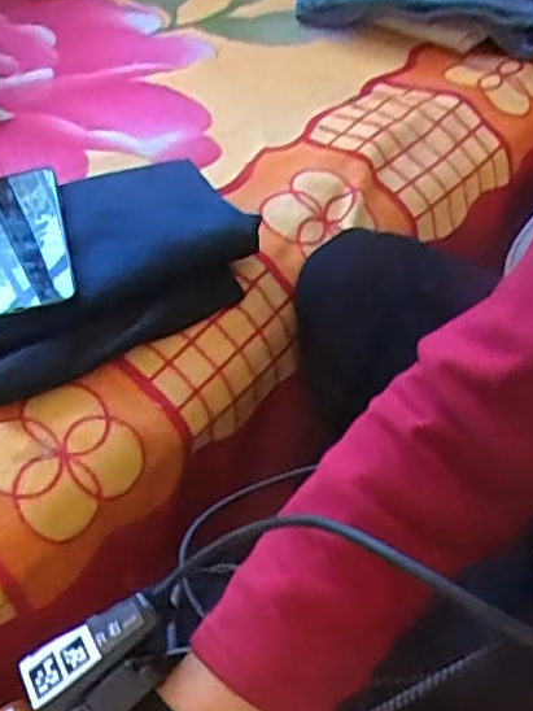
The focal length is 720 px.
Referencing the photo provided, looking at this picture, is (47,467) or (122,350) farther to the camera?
(122,350)

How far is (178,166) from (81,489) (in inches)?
12.58

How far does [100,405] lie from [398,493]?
0.974 ft

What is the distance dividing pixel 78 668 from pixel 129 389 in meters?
0.294

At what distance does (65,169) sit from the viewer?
0.858 m

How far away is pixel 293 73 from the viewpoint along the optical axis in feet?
2.976

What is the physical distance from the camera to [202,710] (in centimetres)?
28.0

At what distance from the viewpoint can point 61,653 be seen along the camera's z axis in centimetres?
28.6

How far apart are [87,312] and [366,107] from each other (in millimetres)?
440

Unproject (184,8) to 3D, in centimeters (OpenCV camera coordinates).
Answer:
(-10.7, -42.8, 98.5)

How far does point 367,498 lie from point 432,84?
71.5 cm

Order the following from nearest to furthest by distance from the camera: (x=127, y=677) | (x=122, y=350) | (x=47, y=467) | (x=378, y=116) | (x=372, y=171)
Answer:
(x=127, y=677), (x=47, y=467), (x=122, y=350), (x=372, y=171), (x=378, y=116)

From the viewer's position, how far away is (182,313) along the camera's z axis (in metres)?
0.609

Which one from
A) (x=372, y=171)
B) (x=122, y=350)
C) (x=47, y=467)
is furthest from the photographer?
(x=372, y=171)

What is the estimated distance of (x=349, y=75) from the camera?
3.115ft

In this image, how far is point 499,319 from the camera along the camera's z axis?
292 millimetres

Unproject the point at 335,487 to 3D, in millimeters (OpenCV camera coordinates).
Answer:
(29, 57, 309)

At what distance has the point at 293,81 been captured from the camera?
0.899 metres

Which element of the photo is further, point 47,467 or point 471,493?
point 47,467

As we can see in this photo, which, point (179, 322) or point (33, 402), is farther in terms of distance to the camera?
point (179, 322)

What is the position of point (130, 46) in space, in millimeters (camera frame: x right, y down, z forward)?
(-168, -367, 932)

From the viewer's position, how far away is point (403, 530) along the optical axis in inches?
11.74

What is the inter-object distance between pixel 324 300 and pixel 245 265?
8.4cm
